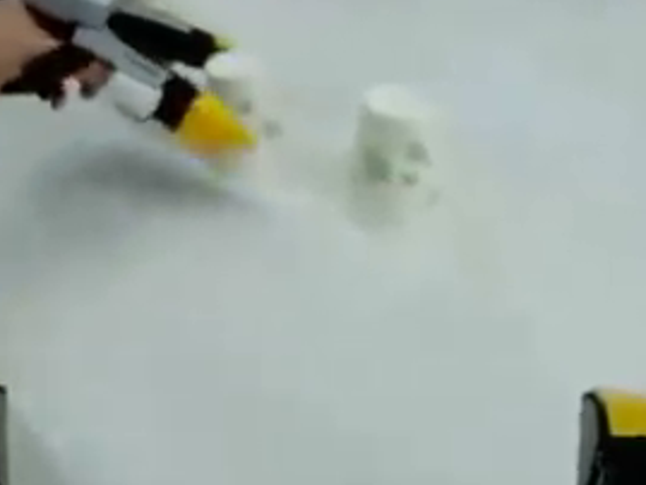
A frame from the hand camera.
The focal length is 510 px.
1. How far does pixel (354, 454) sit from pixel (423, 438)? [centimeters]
3.4 cm
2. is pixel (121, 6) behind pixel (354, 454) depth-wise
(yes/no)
yes
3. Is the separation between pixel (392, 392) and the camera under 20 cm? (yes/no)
no
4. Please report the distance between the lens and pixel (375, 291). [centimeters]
29.7 cm
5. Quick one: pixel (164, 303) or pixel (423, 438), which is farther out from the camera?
pixel (164, 303)
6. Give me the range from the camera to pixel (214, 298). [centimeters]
29.4 cm
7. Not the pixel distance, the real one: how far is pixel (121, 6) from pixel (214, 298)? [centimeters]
21.1 cm
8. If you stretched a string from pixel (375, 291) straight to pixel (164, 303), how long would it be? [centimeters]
12.4 cm
